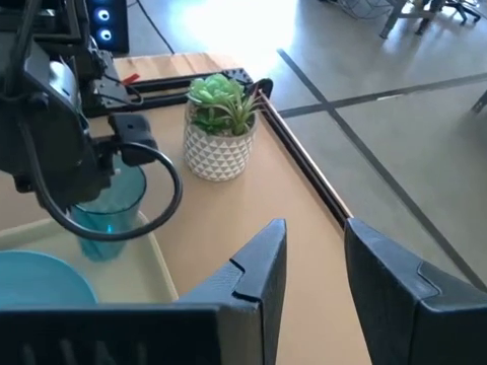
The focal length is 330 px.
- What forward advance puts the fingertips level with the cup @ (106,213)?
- 27.2 centimeters
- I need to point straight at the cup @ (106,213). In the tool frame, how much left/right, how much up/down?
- Left 23.9 centimeters and down 12.1 centimeters
